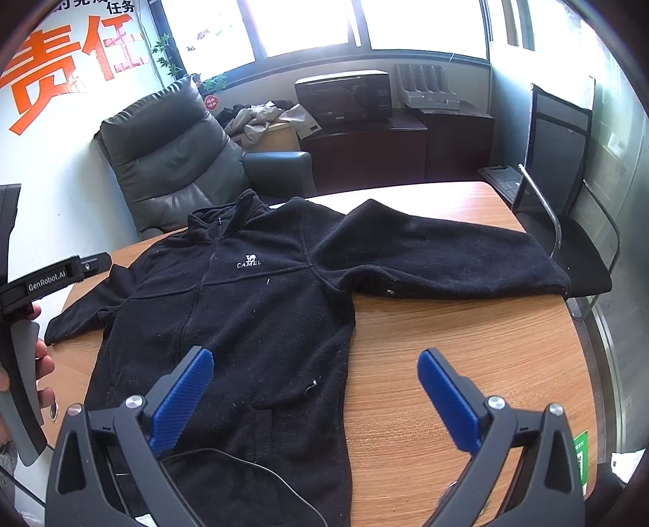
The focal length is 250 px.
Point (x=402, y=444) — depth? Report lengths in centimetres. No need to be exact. The camera is 23 cm from point (x=402, y=444).
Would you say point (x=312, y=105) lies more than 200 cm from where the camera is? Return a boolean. False
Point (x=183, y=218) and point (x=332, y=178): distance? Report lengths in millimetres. I'd say 836 mm.
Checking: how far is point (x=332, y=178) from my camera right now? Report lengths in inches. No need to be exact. Roughly 53 in.
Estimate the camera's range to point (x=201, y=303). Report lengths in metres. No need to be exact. 0.41 m or so.
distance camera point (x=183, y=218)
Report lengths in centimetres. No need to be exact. The depth is 98 cm.
